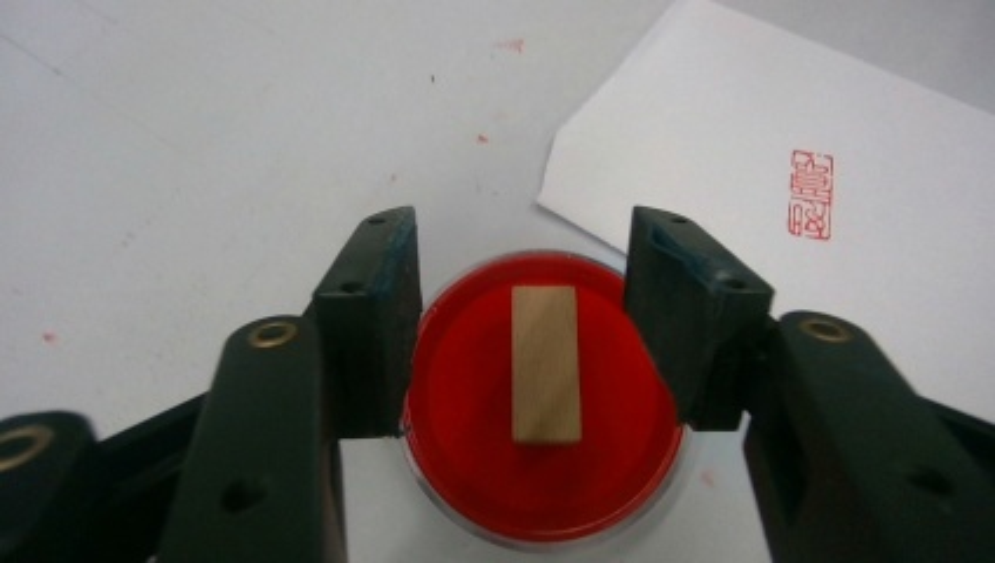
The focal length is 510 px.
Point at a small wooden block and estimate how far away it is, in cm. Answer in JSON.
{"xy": [543, 306], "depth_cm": 11.9}
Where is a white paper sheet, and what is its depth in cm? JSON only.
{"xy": [730, 99], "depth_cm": 17.8}
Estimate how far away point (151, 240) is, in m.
0.173
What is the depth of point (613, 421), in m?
0.133
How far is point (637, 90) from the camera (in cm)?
18.2
